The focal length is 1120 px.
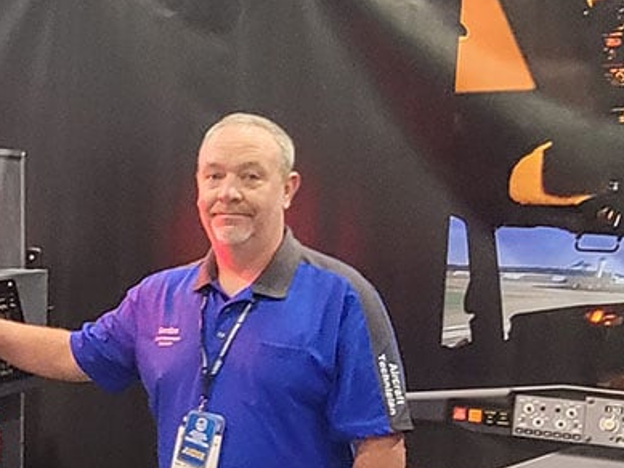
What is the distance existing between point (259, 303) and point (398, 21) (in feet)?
3.36

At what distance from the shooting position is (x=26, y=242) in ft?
11.0

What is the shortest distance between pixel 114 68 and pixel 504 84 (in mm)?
1144

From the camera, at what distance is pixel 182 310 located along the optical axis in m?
2.45

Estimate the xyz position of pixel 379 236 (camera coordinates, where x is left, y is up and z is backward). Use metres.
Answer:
(-0.18, -0.01, -3.05)

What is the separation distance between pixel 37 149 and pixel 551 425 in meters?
1.71

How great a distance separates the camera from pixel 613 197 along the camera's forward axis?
9.36 feet

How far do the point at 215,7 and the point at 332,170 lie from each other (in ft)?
1.92

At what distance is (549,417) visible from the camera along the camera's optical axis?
291cm

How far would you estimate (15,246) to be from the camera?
295 centimetres

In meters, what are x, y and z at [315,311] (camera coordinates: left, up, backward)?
(-0.01, -0.16, -2.35)

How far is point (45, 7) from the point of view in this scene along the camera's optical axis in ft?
11.1

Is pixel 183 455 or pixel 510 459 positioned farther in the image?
pixel 510 459

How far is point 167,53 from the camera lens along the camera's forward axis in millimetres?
3270

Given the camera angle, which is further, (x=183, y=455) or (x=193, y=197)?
(x=193, y=197)

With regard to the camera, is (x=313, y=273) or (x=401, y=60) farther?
(x=401, y=60)

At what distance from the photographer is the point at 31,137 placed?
3.41m

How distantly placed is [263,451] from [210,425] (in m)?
0.13

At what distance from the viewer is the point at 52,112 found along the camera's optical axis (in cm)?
339

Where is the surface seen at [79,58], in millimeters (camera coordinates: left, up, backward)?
(693, 518, -3365)

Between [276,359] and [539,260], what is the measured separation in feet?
3.02
